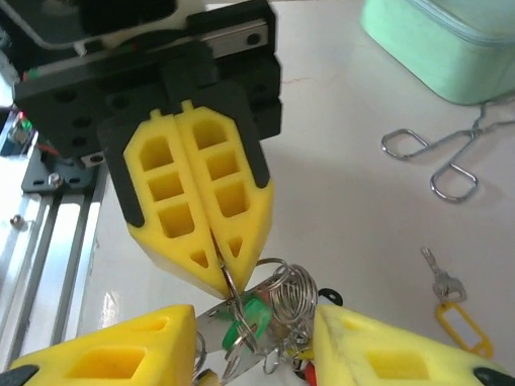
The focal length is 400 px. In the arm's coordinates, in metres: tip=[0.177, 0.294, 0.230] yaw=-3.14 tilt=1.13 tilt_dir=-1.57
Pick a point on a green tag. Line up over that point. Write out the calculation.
Green tag: at (254, 316)
Where the gripper would land: below the image
Gap right in the image ≈ 0.001 m
Gap up in the image ≈ 0.014 m
Image right, in the arm's axes = (cos(yaw), sin(yaw)) = (cos(-3.14), sin(-3.14)) = (-1.000, -0.002)
Image up, in the arm's axes = (-sin(yaw), cos(yaw)) = (0.002, -1.000)
Move = gap right × image right + gap up × image up = 0.001 × (-1.000, -0.002) + 0.014 × (0.002, -1.000) = (-0.001, -0.014) m
Target = tip + move = (0.177, 0.294) + (-0.001, -0.014) = (0.176, 0.280) m
Length of the move = √((-0.001)² + (-0.014)²) = 0.014 m
Lined up to begin with (within 0.02 m)? 0.014 < 0.02, so yes
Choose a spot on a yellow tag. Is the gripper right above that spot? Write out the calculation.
Yellow tag: at (452, 306)
Where the gripper would land: below the image
Gap right in the image ≈ 0.165 m
Gap up in the image ≈ 0.089 m
Image right, in the arm's axes = (cos(yaw), sin(yaw)) = (cos(-3.14), sin(-3.14)) = (-1.000, -0.002)
Image up, in the arm's axes = (-sin(yaw), cos(yaw)) = (0.002, -1.000)
Move = gap right × image right + gap up × image up = 0.165 × (-1.000, -0.002) + 0.089 × (0.002, -1.000) = (-0.165, -0.089) m
Target = tip + move = (0.177, 0.294) + (-0.165, -0.089) = (0.012, 0.205) m
Length of the move = √((-0.165)² + (-0.089)²) = 0.187 m
Lined up (within 0.02 m)? 0.187 ≥ 0.02, so no
